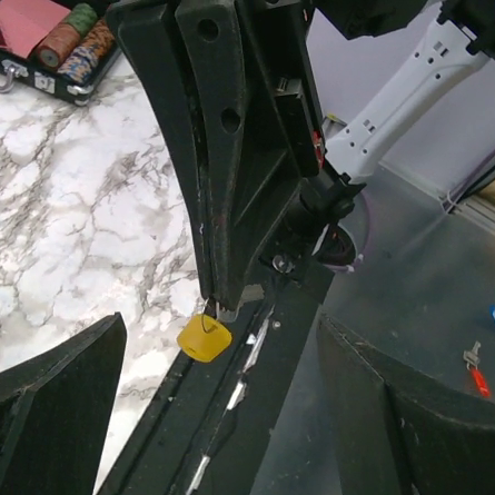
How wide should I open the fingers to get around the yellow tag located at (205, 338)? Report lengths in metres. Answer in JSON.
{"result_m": 0.022}
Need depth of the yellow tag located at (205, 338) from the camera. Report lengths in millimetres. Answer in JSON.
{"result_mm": 203}
